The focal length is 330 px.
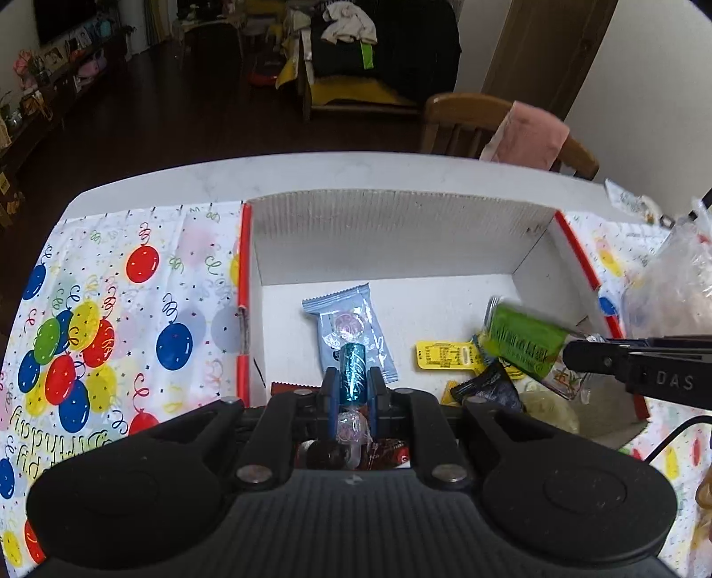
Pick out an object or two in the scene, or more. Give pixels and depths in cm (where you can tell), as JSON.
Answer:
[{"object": "teal twist-wrapped candy", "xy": [354, 374], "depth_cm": 15.0}, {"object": "light blue packet", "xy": [352, 329], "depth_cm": 27.8}, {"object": "black packet", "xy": [490, 391]}, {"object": "yellow packet", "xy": [445, 356], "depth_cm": 28.2}, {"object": "long green packet", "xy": [521, 343], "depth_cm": 21.8}, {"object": "pink cloth", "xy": [525, 134], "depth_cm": 61.8}]

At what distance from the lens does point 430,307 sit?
1.052 feet

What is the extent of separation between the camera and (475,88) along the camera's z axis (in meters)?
1.770

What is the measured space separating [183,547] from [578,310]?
1.032 feet

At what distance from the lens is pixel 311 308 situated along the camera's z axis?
282 millimetres

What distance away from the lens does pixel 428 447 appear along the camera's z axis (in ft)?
0.229

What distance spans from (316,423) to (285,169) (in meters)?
0.380

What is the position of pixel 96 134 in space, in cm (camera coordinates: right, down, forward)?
(-180.8, -114.4, 162.4)

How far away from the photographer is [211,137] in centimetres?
161.4

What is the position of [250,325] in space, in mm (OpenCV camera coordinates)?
(-59, 17, 188)

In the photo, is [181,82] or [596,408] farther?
[181,82]

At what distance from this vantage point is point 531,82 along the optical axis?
171.9 cm

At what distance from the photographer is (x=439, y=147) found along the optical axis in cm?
72.1

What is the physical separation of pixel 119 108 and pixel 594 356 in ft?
9.888

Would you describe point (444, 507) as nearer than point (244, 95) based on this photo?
Yes

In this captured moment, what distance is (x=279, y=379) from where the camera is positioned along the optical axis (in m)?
0.267

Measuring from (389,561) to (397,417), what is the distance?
6.5 centimetres

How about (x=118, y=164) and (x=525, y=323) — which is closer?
(x=525, y=323)
